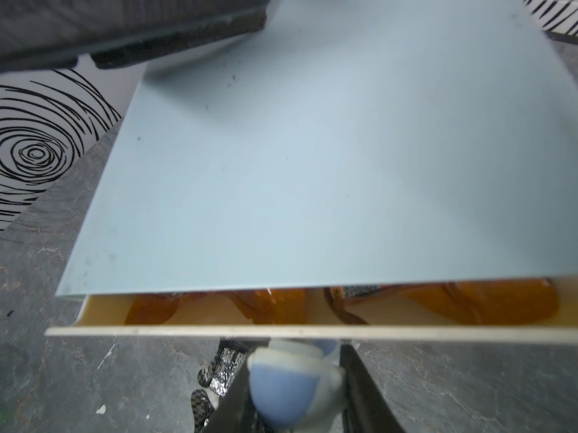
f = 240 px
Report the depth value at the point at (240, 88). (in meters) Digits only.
0.100
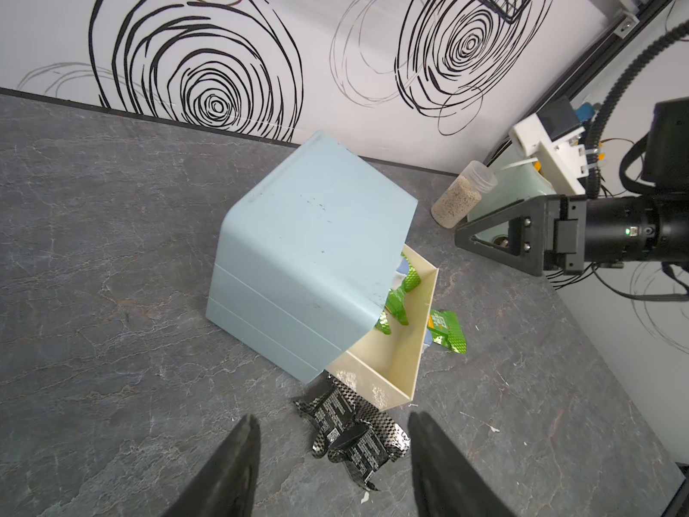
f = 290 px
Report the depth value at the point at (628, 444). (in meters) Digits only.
0.520
